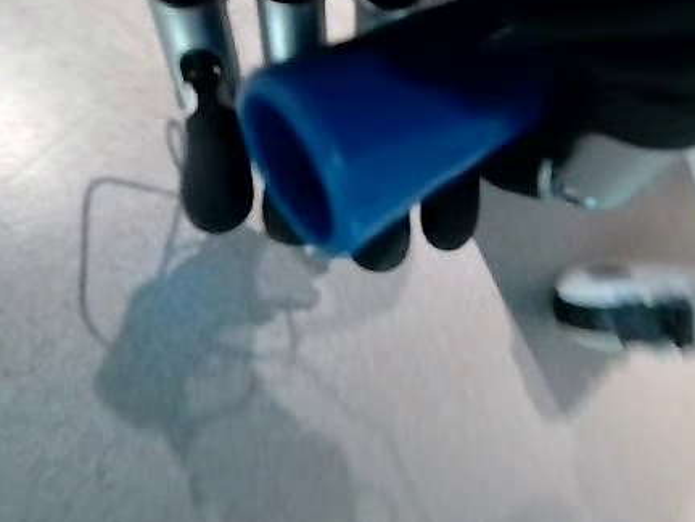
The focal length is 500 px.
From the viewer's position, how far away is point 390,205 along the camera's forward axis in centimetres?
8.4

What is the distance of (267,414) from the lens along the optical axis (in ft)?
1.379

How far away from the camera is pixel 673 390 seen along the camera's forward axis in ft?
2.129

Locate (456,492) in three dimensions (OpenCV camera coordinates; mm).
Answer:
(110, 236, 504)

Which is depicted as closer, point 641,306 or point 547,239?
point 641,306

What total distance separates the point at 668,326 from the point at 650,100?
456 mm

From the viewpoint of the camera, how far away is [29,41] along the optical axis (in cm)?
34.8

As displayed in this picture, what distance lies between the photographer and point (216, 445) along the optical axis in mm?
401

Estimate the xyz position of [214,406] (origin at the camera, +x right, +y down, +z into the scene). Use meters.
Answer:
(-0.107, 0.117, 0.401)

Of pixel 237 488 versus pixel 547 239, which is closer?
pixel 237 488

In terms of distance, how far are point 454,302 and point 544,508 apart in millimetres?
269

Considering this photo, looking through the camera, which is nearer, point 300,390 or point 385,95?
point 385,95

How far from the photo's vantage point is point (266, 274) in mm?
420

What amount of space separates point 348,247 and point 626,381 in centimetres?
64.3

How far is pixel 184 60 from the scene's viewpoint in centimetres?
11.3

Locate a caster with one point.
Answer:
[629, 311]

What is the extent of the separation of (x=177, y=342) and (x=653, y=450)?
60.5 centimetres

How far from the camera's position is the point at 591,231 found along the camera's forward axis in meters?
0.573
